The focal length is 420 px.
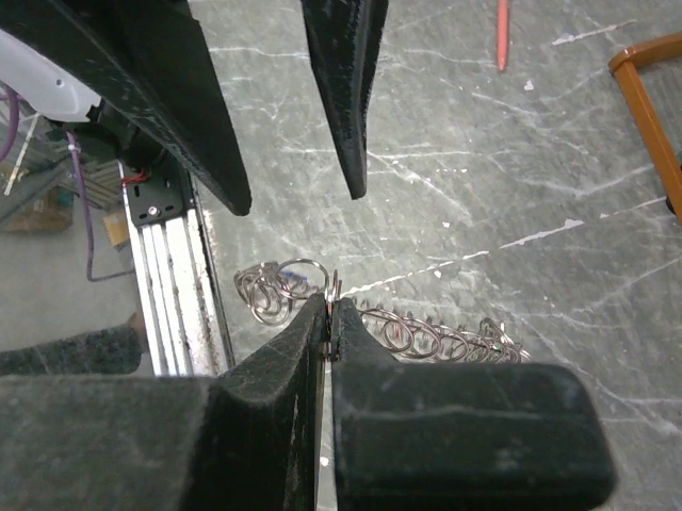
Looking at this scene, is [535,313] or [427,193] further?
[427,193]

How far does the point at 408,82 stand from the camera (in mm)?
527

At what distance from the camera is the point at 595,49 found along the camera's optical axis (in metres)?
0.511

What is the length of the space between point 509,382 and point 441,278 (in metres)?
0.450

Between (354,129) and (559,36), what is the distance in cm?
52.4

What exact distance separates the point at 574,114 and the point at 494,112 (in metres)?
0.094

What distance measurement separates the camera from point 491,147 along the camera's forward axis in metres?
0.502

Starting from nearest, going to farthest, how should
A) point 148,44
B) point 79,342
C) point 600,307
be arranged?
point 148,44 < point 600,307 < point 79,342

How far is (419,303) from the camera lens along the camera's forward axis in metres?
0.479

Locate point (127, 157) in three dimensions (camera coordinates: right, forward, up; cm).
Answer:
(-26.2, 49.1, 11.3)

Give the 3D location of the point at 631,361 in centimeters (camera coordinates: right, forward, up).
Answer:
(30.4, 44.6, -11.7)

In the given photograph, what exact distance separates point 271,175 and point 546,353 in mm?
382

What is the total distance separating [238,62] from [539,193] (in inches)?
16.56

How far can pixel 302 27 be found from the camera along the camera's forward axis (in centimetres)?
55.7

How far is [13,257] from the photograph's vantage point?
105.5 centimetres

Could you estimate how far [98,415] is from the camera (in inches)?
1.45

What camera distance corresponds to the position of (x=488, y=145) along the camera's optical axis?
0.503m

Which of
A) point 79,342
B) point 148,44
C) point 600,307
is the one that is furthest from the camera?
point 79,342

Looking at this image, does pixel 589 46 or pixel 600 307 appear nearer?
pixel 600 307

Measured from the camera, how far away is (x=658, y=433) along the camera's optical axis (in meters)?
0.432

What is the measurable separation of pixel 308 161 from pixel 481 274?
0.814ft

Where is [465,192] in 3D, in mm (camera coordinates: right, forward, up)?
(137, 496, 72)

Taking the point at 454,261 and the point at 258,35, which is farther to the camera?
the point at 258,35
